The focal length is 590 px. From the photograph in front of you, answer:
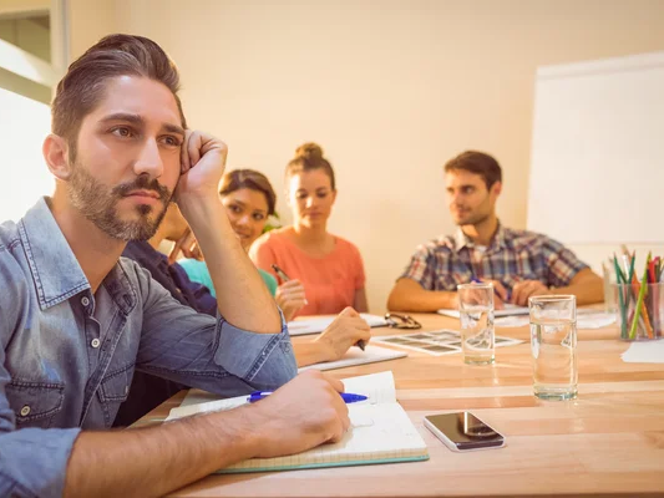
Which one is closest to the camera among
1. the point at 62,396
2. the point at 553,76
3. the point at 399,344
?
the point at 62,396

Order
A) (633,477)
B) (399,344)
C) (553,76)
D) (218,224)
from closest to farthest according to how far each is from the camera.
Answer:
1. (633,477)
2. (218,224)
3. (399,344)
4. (553,76)

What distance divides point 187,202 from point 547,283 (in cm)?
224

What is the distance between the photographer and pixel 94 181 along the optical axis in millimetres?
935

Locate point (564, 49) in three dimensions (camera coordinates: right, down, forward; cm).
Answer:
(141, -121, 358)

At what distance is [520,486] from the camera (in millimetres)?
593

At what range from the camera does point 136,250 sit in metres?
1.39

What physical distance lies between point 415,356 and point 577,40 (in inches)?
117

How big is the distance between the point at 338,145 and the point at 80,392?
10.4ft

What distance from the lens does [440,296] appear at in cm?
228

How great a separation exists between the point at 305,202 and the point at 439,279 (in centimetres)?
77

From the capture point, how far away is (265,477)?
25.9 inches

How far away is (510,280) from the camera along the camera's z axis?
2911 millimetres

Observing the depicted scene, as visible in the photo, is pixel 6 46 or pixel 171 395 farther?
pixel 6 46

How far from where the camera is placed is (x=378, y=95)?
3853 millimetres

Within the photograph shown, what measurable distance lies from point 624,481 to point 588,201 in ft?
9.76

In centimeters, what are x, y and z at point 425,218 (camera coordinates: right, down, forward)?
(60, -20, 380)

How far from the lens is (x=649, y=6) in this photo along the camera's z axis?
3.44m

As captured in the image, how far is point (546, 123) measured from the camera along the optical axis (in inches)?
135

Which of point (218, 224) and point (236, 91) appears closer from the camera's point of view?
point (218, 224)

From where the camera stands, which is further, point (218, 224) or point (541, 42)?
point (541, 42)

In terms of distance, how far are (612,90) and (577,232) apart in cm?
81

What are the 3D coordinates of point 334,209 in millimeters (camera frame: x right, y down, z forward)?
(16, -260, 3905)
